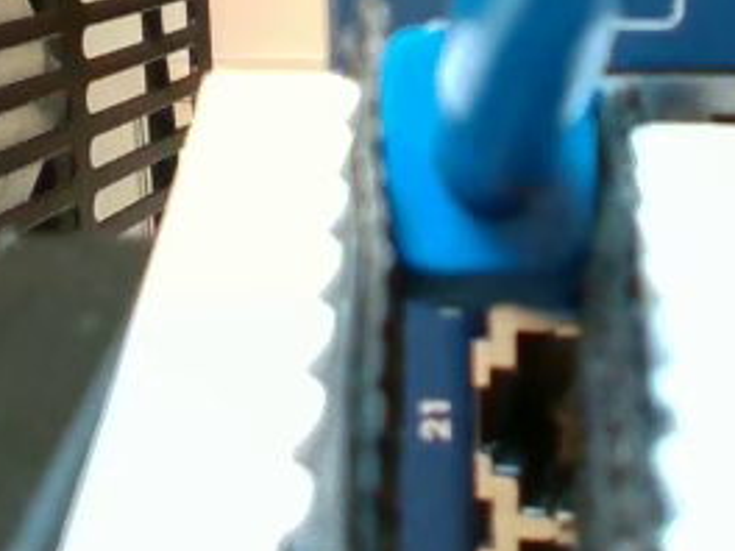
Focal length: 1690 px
Prompt: what depth is the surface at [62, 132] at
(Unit: mm) Leave out the unit.
Response: 461

Prompt: Looking at this photo, what's the depth of the surface at [87, 443] (mm)? Leave out the unit.
Response: 80

Prompt: Let me know the depth of the surface at [146, 154]. (Unit: mm) Leave out the unit.
Response: 522

Prompt: nearer the camera? the surface at [76, 146] or the surface at [48, 410]
Response: surface at [48, 410]

Prompt: At what distance from the camera does the surface at [62, 390] appear (mm)? Leave out the unit.
Response: 83

